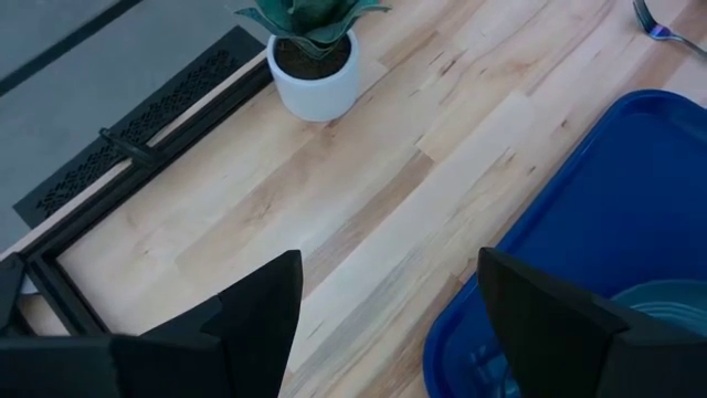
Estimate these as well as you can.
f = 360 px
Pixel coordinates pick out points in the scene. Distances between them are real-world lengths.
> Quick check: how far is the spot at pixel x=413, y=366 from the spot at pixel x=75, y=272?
0.372 m
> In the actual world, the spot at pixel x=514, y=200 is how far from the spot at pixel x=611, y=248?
0.113 m
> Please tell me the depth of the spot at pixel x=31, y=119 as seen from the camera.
1.389 m
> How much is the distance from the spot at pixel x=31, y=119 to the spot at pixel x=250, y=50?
1.193 m
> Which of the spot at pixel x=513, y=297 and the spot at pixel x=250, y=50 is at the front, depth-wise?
The spot at pixel x=513, y=297
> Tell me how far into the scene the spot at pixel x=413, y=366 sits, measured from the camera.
0.351 m
